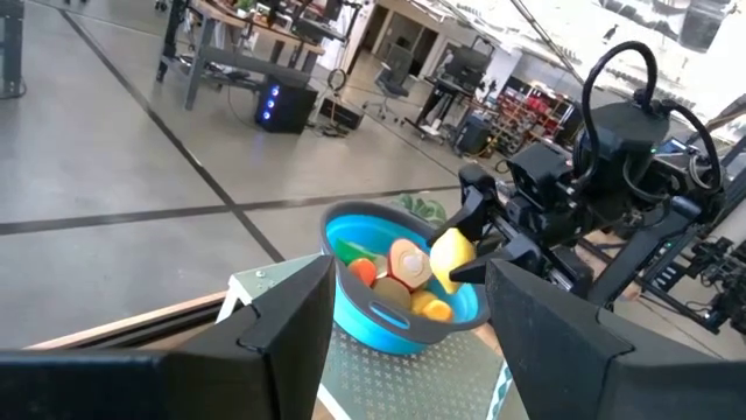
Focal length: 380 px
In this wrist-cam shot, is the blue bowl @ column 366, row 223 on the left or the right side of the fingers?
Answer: left
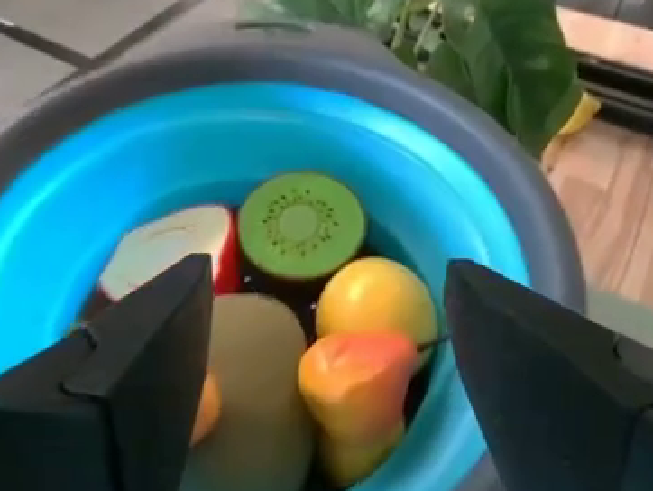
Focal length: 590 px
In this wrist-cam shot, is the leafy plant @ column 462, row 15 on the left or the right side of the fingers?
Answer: right
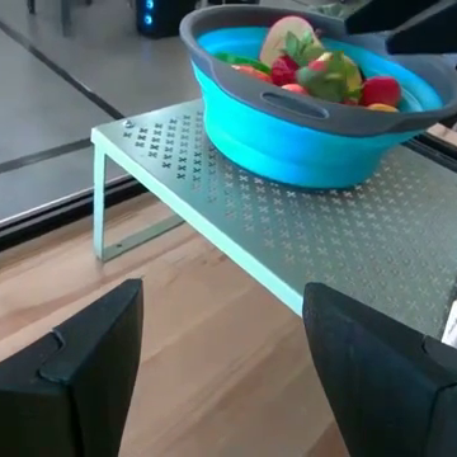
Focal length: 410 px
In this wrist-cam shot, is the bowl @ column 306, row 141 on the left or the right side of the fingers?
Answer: right
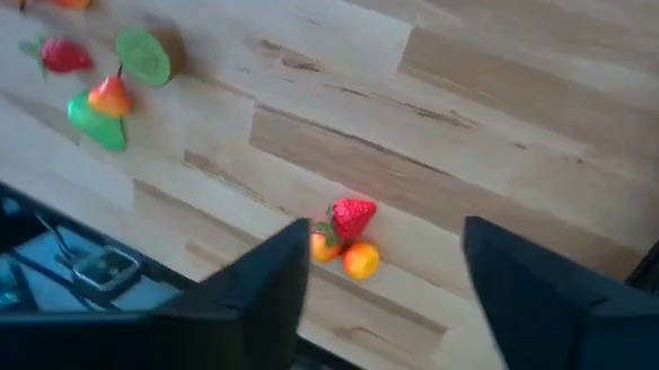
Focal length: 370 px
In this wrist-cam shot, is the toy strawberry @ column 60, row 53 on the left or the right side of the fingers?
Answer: left
